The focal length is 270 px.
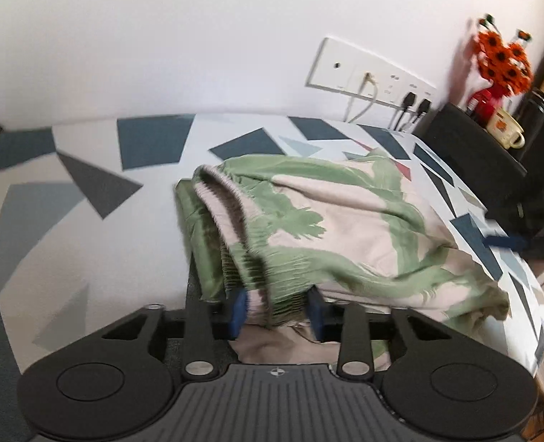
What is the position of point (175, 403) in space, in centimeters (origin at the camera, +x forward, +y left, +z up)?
(4.6, 2.1, -4.0)

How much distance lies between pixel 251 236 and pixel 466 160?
0.669 m

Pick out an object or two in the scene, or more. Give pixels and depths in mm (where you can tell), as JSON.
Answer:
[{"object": "white socket panel", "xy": [365, 76], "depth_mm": 436}, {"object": "black cabinet", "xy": [469, 158], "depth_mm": 539}, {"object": "cream mug", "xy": [505, 131]}, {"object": "garment", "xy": [347, 234]}]

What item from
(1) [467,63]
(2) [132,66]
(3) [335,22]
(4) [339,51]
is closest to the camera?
(2) [132,66]

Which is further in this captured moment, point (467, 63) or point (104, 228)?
point (467, 63)

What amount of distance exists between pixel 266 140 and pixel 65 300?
0.303 m

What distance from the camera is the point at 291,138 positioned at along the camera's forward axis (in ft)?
1.242

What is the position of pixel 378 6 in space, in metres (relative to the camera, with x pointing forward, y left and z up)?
(0.320, -0.179, 0.370)

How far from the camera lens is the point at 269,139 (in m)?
0.358

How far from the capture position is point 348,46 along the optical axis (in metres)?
0.371

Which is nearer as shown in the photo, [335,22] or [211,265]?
[211,265]

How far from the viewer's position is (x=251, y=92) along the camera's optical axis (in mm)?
377

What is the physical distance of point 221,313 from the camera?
9.6 centimetres

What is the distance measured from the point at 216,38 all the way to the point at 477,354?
386mm

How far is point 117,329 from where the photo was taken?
74 mm

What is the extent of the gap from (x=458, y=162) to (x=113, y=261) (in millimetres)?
747

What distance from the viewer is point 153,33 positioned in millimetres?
244

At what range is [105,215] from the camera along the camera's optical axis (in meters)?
0.198
